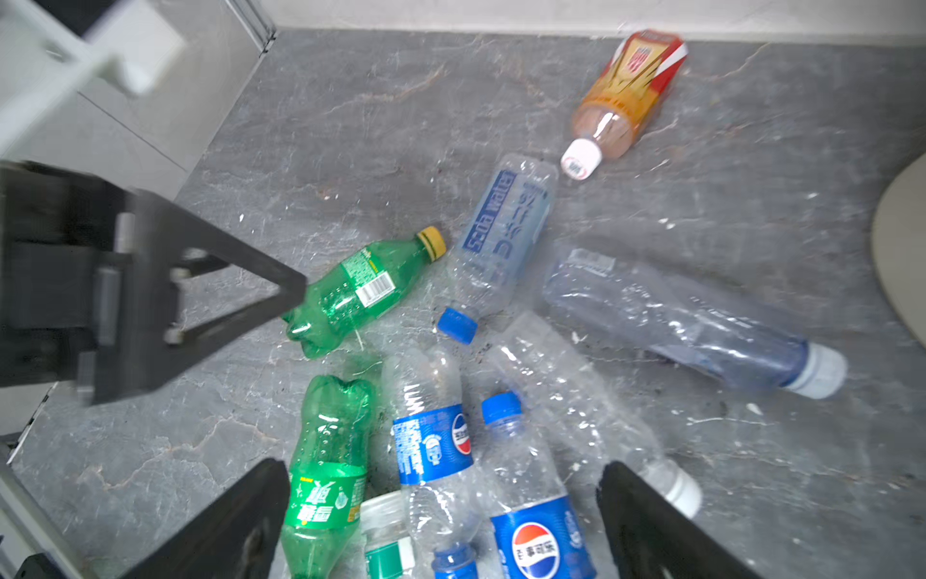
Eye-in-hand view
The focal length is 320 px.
If this image were mirrored top-to-bottom, would the green bottle seen at x=371, y=280 then be to the left or right of the white cap seen at x=580, y=159? Answer: left
Reading the camera's view from left to right, is the gripper reached after the orange-labelled bottle seen at x=612, y=115? Answer: no
Scanning this photo from top to bottom, which of the green bottle seen at x=371, y=280 or the orange-labelled bottle seen at x=612, y=115 do you reach last? Answer: the green bottle
Suppose a toy car drives from the orange-labelled bottle seen at x=612, y=115 straight to the photo's right side. Does it have to cross the middle of the photo? Answer: no
If the arm is centered on the green bottle seen at x=371, y=280 and needs to be centered on the Pepsi bottle seen at x=535, y=521, does it move left or right in the camera view? Answer: right
